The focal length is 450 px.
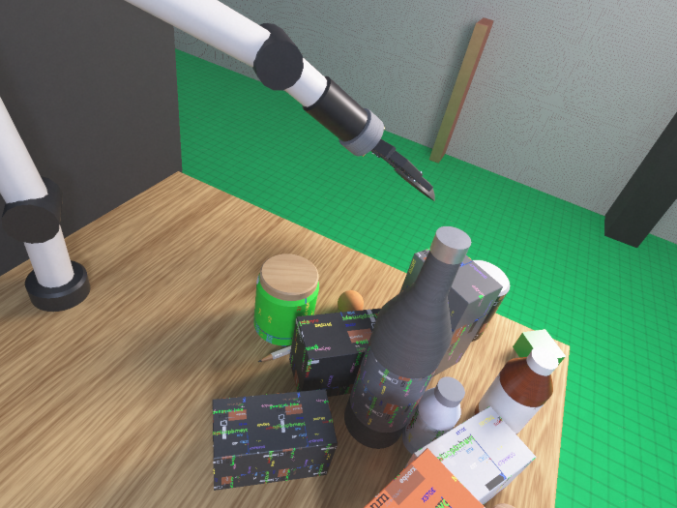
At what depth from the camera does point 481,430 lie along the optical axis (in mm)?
503

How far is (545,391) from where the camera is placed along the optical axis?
20.76 inches

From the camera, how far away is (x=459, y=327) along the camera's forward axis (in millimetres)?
573

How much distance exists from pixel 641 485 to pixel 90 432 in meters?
1.832

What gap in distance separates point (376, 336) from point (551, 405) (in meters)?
0.346

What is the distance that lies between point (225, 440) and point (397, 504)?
0.652 feet

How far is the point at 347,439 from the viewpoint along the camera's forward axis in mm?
551

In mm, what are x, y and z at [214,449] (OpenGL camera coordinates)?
(-121, -191, -438)

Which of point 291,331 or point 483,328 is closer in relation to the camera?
point 291,331

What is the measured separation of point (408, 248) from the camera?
7.824 feet

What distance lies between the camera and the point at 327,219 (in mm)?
2453

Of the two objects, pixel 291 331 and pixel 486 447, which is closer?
pixel 486 447

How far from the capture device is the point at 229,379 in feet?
1.912

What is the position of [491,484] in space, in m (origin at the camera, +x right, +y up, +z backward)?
(0.153, -0.231, -0.459)

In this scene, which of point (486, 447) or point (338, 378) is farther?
point (338, 378)

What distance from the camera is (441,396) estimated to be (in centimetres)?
48.7

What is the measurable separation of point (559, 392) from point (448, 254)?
1.365ft

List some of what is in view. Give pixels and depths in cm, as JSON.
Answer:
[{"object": "box", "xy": [272, 438], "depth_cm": 45.7}, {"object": "jar", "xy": [284, 296], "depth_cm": 57.0}, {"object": "bottle", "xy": [405, 346], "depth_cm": 42.8}]
